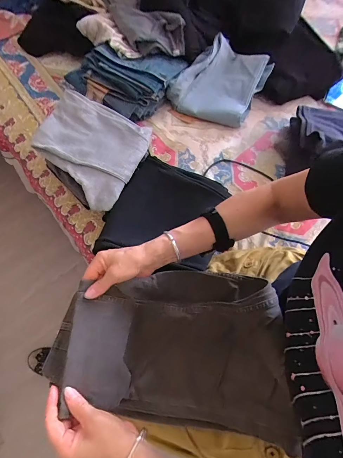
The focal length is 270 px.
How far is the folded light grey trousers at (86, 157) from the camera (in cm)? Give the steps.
Opposite edges: (42, 122), (130, 178)
Actual size ≈ 24.3 cm
Size in pixels = sqrt((130 - 42)^2 + (178 - 122)^2) = 104 px
Depth = focal length * actual size / size in pixels = 270 * 24.3 / 104 = 63.1 cm
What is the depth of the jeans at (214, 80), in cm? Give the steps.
Opposite edges: (221, 33), (178, 112)
Actual size ≈ 26.6 cm
Size in pixels = sqrt((221 - 178)^2 + (112 - 33)^2) = 90 px
Depth = focal length * actual size / size in pixels = 270 * 26.6 / 90 = 79.8 cm
